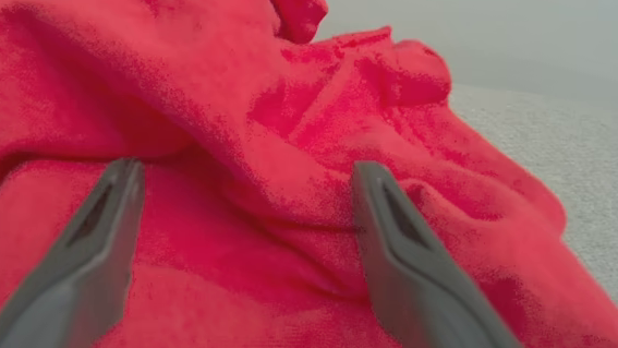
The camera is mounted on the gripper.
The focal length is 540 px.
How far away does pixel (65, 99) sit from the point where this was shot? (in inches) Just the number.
4.2
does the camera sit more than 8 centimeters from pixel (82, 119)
Yes
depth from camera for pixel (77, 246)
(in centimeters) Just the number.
8.2
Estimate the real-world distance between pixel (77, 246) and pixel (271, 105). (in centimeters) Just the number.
5.4
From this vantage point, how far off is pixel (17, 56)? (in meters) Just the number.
0.106
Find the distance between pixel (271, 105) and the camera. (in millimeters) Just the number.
118
